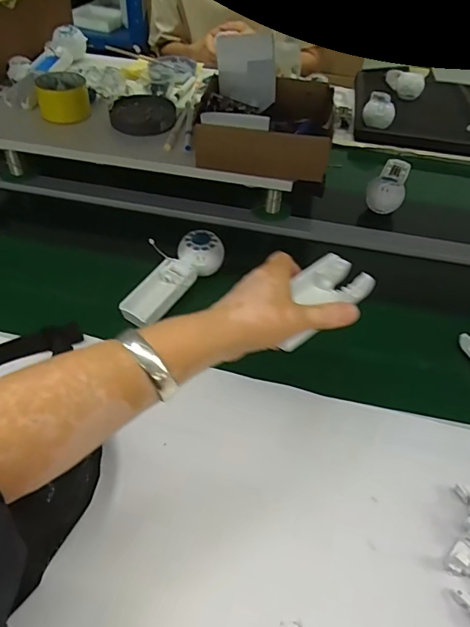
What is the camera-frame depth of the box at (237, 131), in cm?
75.0
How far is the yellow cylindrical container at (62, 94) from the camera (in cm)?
81.2
